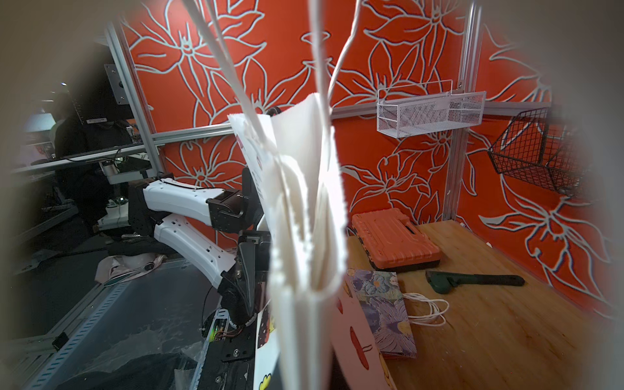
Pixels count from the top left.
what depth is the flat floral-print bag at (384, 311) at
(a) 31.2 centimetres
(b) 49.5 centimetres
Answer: b
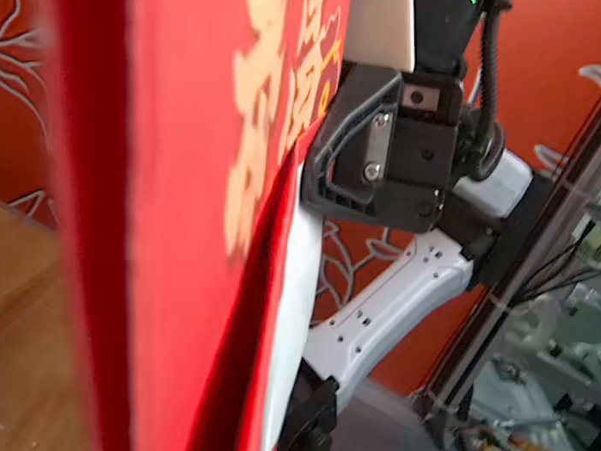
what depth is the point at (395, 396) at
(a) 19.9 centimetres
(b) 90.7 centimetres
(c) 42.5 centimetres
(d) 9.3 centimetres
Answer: b
